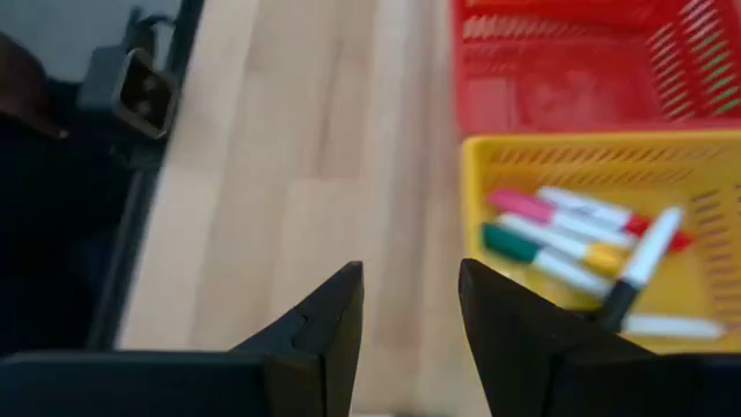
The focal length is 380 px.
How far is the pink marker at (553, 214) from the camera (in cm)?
20.6
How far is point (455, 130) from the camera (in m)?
0.250
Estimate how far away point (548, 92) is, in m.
0.252
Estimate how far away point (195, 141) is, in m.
0.264
